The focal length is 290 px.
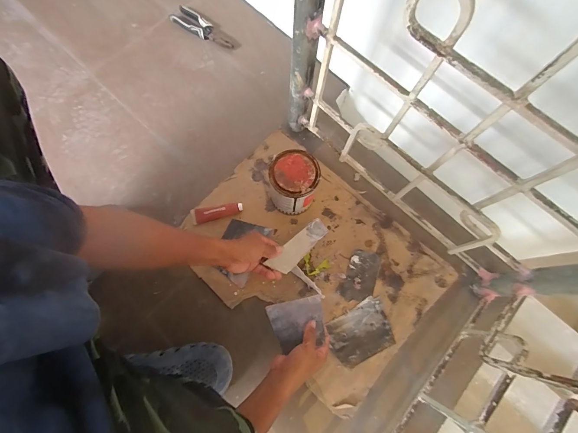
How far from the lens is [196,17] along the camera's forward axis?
2.739ft

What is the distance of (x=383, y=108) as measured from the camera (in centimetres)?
78.0

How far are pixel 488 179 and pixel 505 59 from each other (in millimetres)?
282

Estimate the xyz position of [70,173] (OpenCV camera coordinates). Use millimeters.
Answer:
(-547, -108, 729)

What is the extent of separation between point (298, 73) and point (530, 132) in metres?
0.449

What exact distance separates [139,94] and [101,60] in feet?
0.494

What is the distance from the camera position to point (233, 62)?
0.821 metres

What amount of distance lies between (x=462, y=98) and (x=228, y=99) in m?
0.554

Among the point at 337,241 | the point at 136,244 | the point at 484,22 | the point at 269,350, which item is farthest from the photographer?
the point at 337,241

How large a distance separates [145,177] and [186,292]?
301 millimetres

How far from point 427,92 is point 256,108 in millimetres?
411

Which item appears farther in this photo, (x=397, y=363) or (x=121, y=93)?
(x=121, y=93)

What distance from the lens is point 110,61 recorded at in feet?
2.646

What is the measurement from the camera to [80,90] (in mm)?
789

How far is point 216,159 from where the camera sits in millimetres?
725

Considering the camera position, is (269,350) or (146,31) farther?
(146,31)

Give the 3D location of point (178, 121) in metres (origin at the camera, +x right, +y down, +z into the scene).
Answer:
(-0.286, -0.245, 0.752)

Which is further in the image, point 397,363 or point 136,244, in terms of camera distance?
point 397,363

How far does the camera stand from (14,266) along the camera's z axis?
0.220m

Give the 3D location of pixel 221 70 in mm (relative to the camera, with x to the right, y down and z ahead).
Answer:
(-189, -408, 811)

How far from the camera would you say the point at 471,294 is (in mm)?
665

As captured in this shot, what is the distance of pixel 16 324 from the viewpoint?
0.197 meters

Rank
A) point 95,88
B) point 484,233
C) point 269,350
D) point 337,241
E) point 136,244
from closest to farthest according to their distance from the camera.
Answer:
point 136,244 → point 484,233 → point 269,350 → point 337,241 → point 95,88
